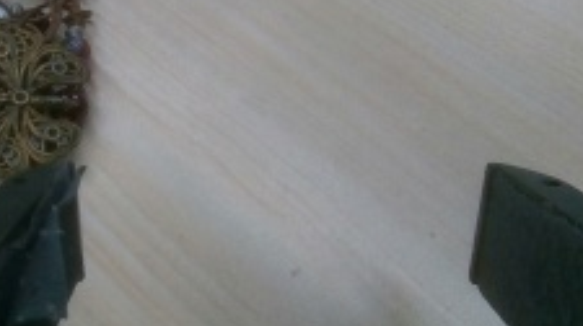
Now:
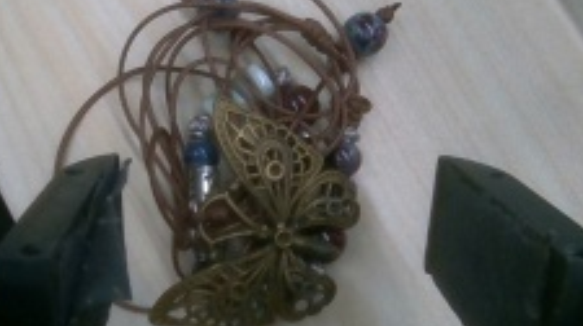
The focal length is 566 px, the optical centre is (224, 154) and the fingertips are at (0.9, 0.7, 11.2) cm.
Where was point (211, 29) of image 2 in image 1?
out of view
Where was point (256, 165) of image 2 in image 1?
out of view
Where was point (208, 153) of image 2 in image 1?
out of view
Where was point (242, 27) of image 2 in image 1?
out of view
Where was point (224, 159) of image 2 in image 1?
out of view
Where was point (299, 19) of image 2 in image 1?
out of view
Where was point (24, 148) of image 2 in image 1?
out of view
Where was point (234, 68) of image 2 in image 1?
out of view
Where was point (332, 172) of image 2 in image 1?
[53, 45]
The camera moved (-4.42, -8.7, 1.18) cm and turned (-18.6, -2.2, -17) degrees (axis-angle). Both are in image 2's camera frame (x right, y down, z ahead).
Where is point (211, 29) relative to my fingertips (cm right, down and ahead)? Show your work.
Match in image 1: out of view, so can't triangulate
Depth by eye ≈ 12.7 cm
Right of the camera = (x - centre x) · depth / focal length = (211 - 224) · 12.7 / 566 = -0.3 cm
Down from the camera = (y - centre y) · depth / focal length = (29 - 154) · 12.7 / 566 = -2.8 cm
From the fingertips = (right, down, depth) - fingertips = (-0.3, -2.8, 12.7) - (0.9, 0.7, 11.2) = (-1.2, -3.5, 1.5) cm
Between the fingers? no
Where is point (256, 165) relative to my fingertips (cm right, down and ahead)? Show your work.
Match in image 1: out of view, so can't triangulate
Depth by eye ≈ 11.3 cm
Right of the camera = (x - centre x) · depth / focal length = (256 - 224) · 11.3 / 566 = 0.6 cm
Down from the camera = (y - centre y) · depth / focal length = (165 - 154) · 11.3 / 566 = 0.2 cm
From the fingertips = (right, down, depth) - fingertips = (0.6, 0.2, 11.3) - (0.9, 0.7, 11.2) = (-0.3, -0.5, 0.1) cm
Between the fingers? yes
